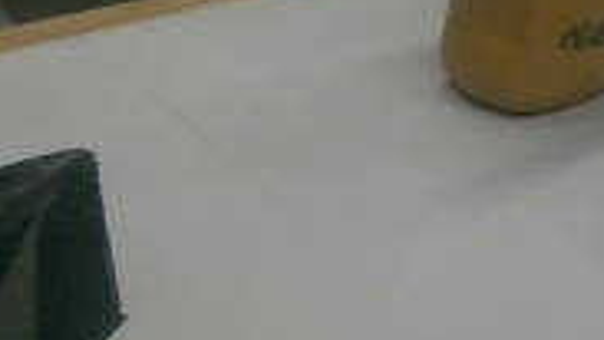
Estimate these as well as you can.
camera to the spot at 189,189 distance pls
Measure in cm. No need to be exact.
27

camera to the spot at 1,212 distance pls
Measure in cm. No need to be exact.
8

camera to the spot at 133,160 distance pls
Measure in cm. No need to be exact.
29

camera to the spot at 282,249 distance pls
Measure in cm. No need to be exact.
23

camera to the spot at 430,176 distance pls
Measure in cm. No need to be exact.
26

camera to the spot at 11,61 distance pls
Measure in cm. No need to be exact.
38

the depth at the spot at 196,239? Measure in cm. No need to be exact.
24

